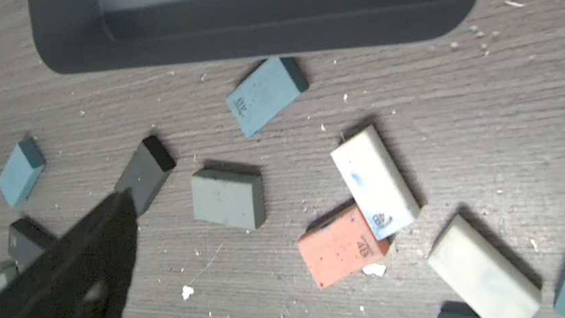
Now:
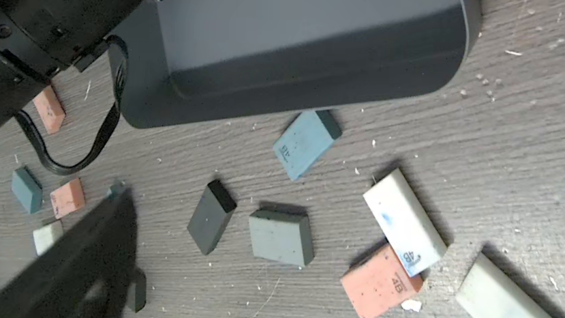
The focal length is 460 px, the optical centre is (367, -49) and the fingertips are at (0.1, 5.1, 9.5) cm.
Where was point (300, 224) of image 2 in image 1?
[252, 184]
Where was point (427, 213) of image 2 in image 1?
[401, 173]
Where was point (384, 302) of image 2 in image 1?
[345, 267]
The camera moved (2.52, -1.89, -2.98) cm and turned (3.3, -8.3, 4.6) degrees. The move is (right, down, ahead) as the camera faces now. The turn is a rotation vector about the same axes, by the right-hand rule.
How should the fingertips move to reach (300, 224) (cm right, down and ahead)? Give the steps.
Match in image 1: (252, 184)
Lens distortion: small
With the camera's turn undone = (252, 184) rotated by (-3.3, 8.3, -4.6) degrees = (338, 219)
Disparity in x = 338 - 300 = 38 px
Pixels from centre = 338 - 367 = -29 px
Depth = (focal length × move right - pixels from centre × move ahead) / disparity = (460 × 2.52 - (-29) × (-2.98)) / 38 = (1159.2 - 86.42) / 38 = 1072.78 / 38 = 28.2 cm
Right of the camera ≈ -4.1 cm
Down from the camera ≈ 15.6 cm
Offset = (right, down, depth) - fingertips = (-4.1, 15.6, 28.2) - (0.1, 5.1, 9.5) = (-4.2, 10.5, 18.7) cm
Is that point where the fingertips would close? no
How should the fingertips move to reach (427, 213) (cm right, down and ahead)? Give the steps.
Match in image 1: (401, 173)
Lens distortion: small
With the camera's turn undone = (401, 173) rotated by (-3.3, 8.3, -4.6) degrees = (491, 206)
Disparity in x = 491 - 427 = 64 px
Pixels from centre = 491 - 367 = 124 px
Depth = (focal length × move right - pixels from centre × move ahead) / disparity = (460 × 2.52 - 124 × (-2.98)) / 64 = (1159.2 - (-369.52)) / 64 = 1528.72 / 64 = 23.9 cm
Right of the camera ≈ 3.1 cm
Down from the camera ≈ 12.7 cm
Offset = (right, down, depth) - fingertips = (3.1, 12.7, 23.9) - (0.1, 5.1, 9.5) = (3.0, 7.6, 14.4) cm
Is that point where the fingertips would close? no
